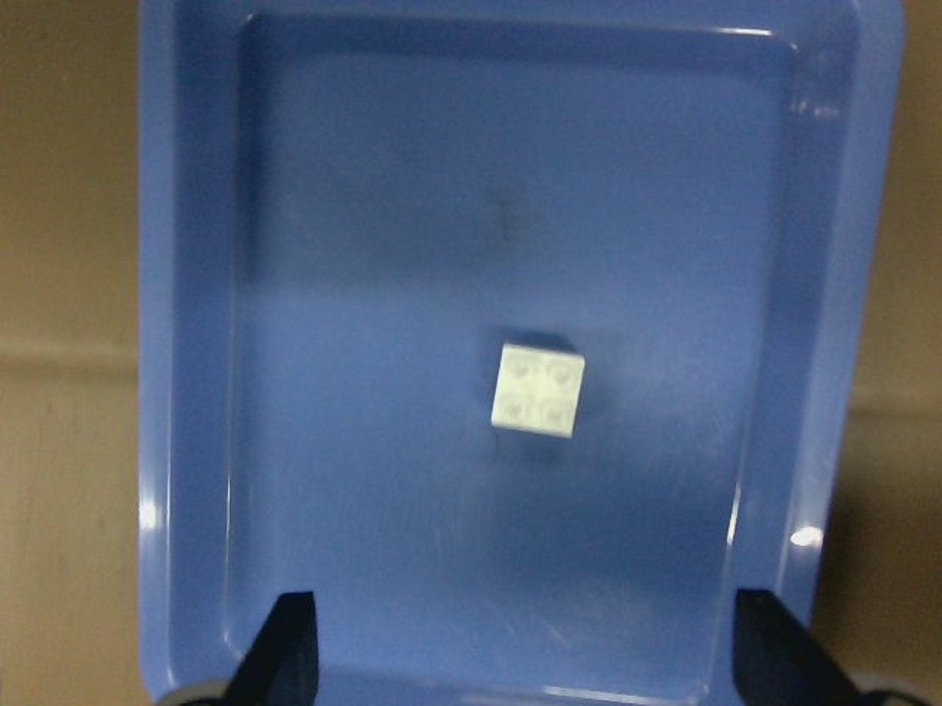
* **the blue tray @ (406, 187) in-plane end effector correction:** left 41 mm, up 112 mm
* **the blue tray @ (406, 187) depth value:** 280 mm
